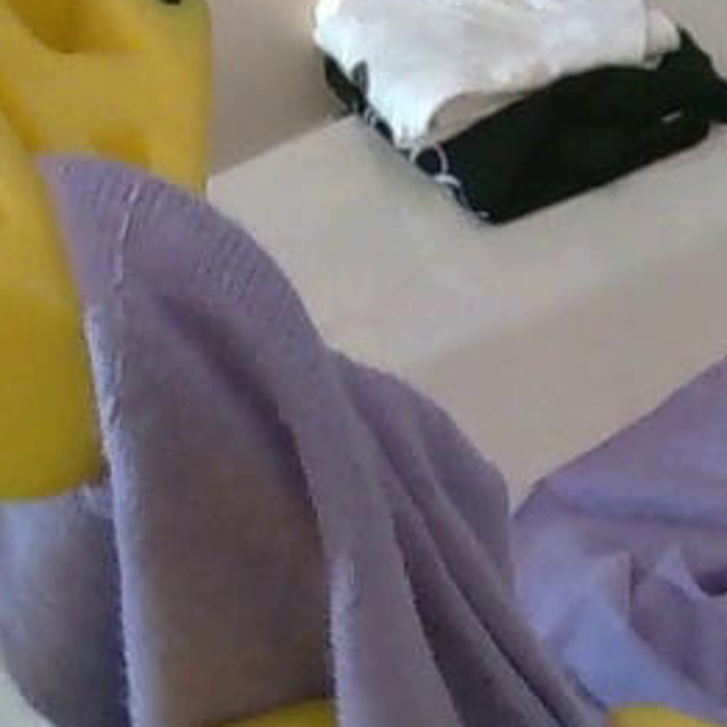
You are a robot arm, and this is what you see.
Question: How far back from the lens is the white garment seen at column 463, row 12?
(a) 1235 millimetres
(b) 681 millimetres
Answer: b

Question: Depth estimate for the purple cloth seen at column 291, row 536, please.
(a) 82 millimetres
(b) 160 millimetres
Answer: a

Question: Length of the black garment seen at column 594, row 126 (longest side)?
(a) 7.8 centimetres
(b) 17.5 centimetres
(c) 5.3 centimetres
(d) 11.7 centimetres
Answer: b

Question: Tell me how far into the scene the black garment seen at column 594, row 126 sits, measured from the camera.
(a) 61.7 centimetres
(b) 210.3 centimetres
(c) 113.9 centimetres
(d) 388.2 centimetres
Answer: a

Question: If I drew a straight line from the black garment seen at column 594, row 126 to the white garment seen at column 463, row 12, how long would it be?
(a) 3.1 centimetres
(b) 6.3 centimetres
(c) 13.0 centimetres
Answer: c

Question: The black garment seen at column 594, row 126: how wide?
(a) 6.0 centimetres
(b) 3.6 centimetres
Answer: a

